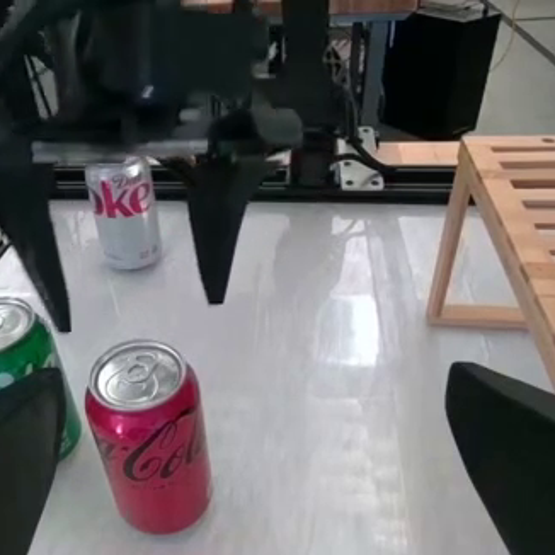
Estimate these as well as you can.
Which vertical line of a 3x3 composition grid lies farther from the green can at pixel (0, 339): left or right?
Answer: right
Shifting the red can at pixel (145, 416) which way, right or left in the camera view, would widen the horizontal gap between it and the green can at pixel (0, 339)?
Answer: right
